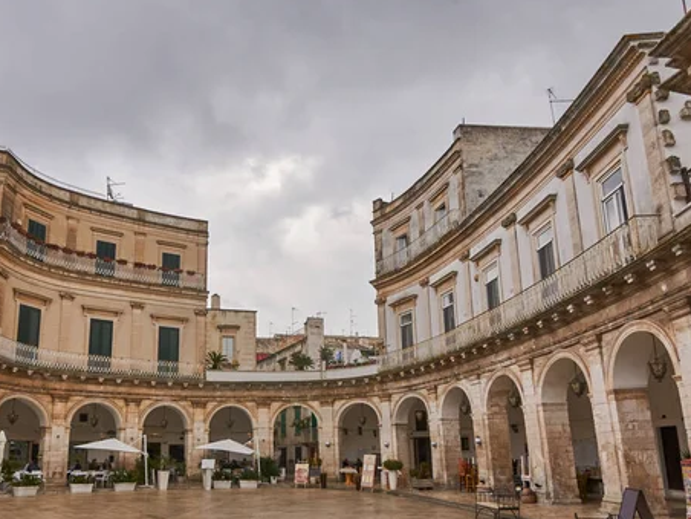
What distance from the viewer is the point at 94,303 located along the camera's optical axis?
91.7 feet

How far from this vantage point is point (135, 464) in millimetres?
26619

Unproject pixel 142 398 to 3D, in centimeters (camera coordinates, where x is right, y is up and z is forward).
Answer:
(-858, -592, 2764)

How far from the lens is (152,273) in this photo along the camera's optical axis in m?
30.0

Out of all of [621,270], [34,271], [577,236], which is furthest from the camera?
[34,271]

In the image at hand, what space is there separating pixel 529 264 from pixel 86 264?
63.4 feet

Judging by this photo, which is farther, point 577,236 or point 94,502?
point 94,502

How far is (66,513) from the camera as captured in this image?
1591 cm

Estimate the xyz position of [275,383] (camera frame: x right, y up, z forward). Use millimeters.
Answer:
(-3148, -5645, 29361)

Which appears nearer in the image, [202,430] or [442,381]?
[442,381]

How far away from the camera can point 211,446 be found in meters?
26.0

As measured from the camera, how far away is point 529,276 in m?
17.5

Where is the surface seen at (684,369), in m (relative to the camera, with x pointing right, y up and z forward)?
(5.61, -1.82, 10.37)

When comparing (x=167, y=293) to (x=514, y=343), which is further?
(x=167, y=293)

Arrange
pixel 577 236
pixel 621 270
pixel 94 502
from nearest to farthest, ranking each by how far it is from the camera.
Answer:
pixel 621 270, pixel 577 236, pixel 94 502

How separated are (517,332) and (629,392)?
14.1ft

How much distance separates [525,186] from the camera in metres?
18.0

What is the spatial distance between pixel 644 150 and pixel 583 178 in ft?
9.09

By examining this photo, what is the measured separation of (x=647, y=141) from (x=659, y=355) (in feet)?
14.1

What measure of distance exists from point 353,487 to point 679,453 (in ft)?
42.4

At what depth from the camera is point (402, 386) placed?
2488 cm

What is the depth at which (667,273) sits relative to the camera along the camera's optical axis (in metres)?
10.9

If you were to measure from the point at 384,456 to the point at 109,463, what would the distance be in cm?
1190
